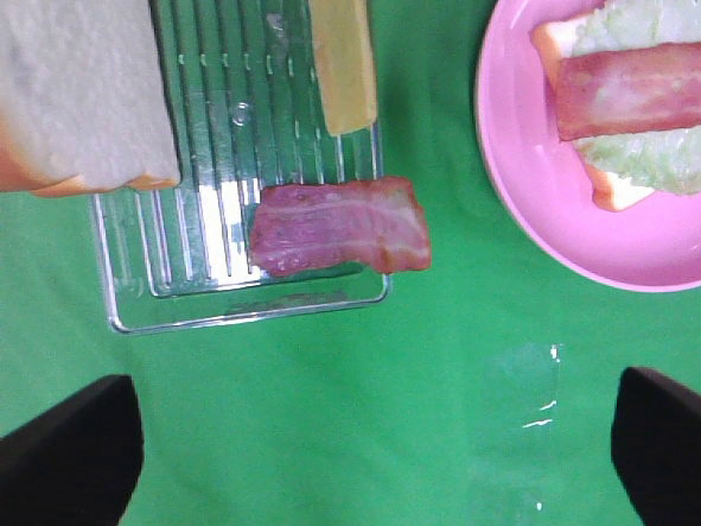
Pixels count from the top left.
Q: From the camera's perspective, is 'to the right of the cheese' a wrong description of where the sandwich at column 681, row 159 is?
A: No
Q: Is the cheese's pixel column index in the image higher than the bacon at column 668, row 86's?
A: No
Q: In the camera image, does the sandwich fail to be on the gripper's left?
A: Yes
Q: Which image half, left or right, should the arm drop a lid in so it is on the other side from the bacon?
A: Left
